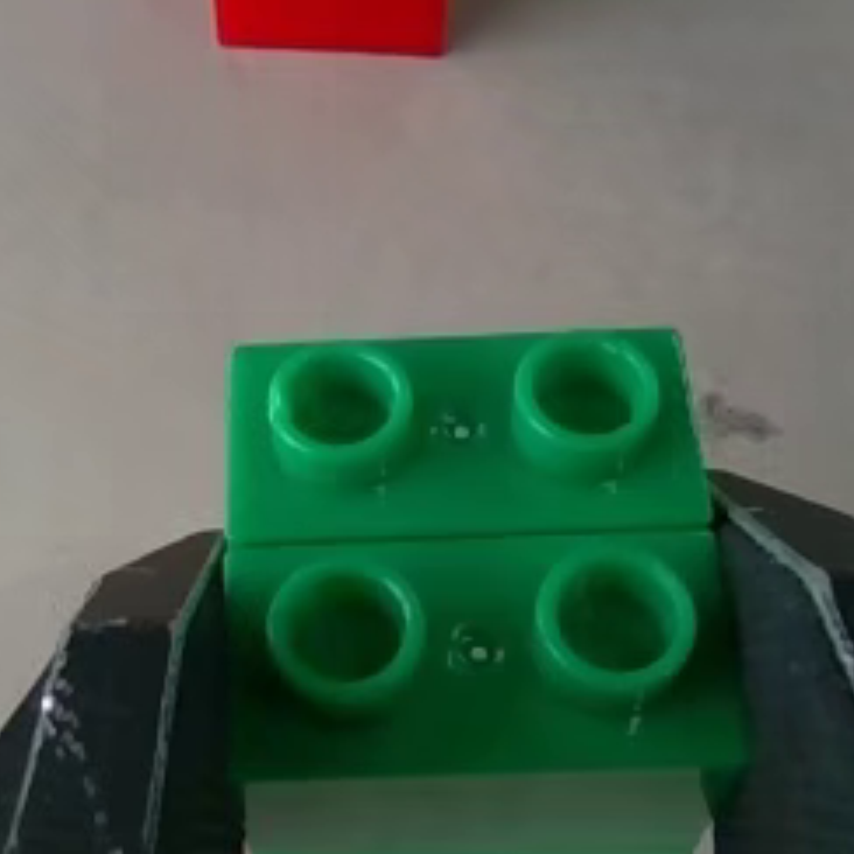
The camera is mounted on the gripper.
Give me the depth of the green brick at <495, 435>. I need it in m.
~0.095 metres.
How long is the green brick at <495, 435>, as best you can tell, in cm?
~3.2 centimetres.
